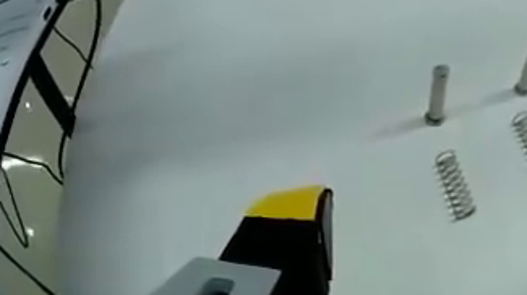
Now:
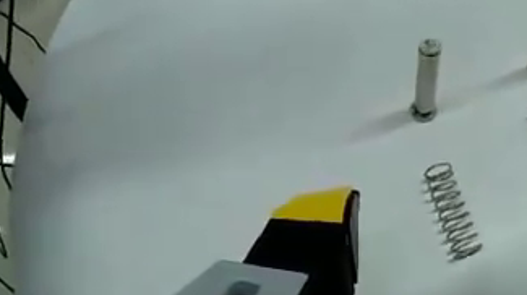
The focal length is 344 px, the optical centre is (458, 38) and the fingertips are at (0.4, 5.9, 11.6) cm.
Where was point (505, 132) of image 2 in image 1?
[494, 134]
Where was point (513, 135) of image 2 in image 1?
[500, 136]
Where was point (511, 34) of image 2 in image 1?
[501, 62]
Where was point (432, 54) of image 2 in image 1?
[442, 75]
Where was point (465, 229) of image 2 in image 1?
[464, 197]
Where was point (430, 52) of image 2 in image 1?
[441, 74]
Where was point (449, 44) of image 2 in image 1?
[454, 69]
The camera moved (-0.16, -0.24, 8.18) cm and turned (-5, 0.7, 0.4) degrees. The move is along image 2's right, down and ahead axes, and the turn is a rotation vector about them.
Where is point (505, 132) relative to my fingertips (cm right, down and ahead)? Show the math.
Same point in image 1: (494, 134)
Lens distortion: small
Without the rotation = (494, 134) rotated by (5, -0.7, -0.4) degrees = (490, 102)
Shift in y = 102 - 132 = -30 px
Pixels from centre = 102 - 38 = 64 px
Depth = (focal length · move down - pixels from centre · move ahead) / shift = (344 · (-0.24) - 64 · 8.18) / (-30) = (-82.56 - 523.52) / (-30) = -606.08 / (-30) = 20.2 cm
Right of the camera ≈ 2.8 cm
Down from the camera ≈ 5.7 cm
Offset = (right, down, depth) - fingertips = (2.8, 5.7, 20.2) - (0.4, 5.9, 11.6) = (2.4, -0.2, 8.6) cm
If I closed now, would that point be between the fingertips? no
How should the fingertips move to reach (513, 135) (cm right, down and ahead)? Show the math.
Same point in image 1: (500, 136)
Lens distortion: small
Without the rotation = (500, 136) rotated by (5, -0.7, -0.4) degrees = (495, 104)
Shift in y = 104 - 135 = -31 px
Pixels from centre = 104 - 38 = 66 px
Depth = (focal length · move down - pixels from centre · move ahead) / shift = (344 · (-0.24) - 66 · 8.18) / (-31) = (-82.56 - 539.88) / (-31) = -622.44 / (-31) = 20.1 cm
Right of the camera ≈ 3.3 cm
Down from the camera ≈ 5.9 cm
Offset = (right, down, depth) - fingertips = (3.3, 5.9, 20.1) - (0.4, 5.9, 11.6) = (2.9, 0.0, 8.5) cm
If I closed now, would that point be between the fingertips? no
